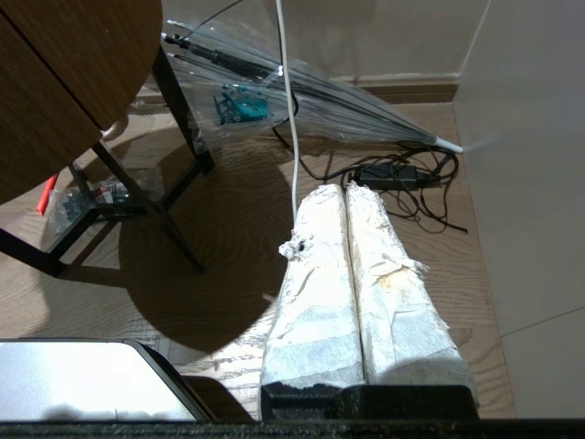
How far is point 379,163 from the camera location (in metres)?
0.809

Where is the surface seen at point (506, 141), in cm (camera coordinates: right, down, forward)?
(34.7, -12.6, 61.9)

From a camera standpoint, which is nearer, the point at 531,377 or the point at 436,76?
the point at 531,377

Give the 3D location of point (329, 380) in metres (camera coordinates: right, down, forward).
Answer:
(0.007, 0.028, 0.068)

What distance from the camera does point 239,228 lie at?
77.9 cm

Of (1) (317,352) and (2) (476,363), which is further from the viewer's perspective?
(2) (476,363)

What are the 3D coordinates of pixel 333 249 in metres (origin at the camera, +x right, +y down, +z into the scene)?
(0.010, 0.007, 0.094)

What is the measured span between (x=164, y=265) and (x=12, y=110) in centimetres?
51.5

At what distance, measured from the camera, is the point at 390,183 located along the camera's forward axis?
2.547ft

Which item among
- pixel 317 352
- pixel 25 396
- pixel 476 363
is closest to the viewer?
pixel 317 352

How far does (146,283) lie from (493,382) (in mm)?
635

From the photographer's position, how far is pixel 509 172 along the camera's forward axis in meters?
0.613

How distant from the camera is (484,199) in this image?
0.704 metres

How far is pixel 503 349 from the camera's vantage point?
0.647 metres

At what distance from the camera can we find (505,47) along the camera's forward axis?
604 mm

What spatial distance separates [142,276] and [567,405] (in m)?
0.702

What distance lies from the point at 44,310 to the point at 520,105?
0.883m

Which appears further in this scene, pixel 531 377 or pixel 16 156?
pixel 531 377

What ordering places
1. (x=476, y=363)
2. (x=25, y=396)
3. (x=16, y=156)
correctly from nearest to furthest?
1. (x=16, y=156)
2. (x=25, y=396)
3. (x=476, y=363)

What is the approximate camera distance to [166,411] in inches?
16.71

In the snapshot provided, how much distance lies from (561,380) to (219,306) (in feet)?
1.772

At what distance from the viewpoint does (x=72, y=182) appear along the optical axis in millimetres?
848

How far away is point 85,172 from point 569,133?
880mm
